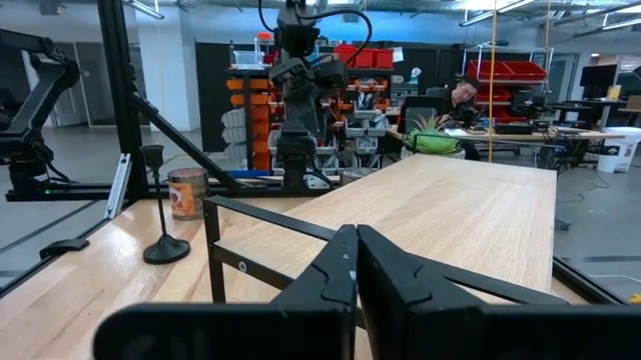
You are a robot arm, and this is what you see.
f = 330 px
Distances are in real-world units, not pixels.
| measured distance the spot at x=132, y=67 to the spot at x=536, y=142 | 2.74 m. |
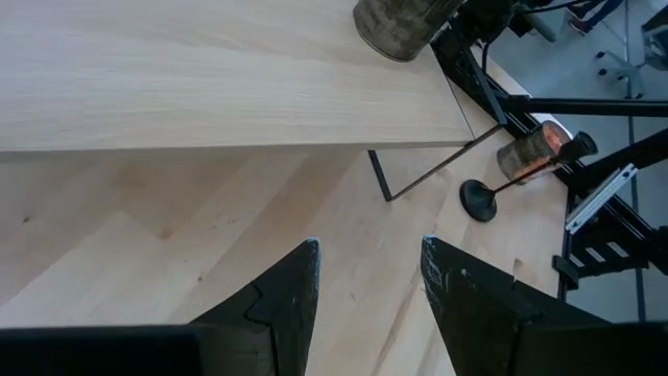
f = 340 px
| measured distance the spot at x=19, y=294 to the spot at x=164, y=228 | 0.10 m. |
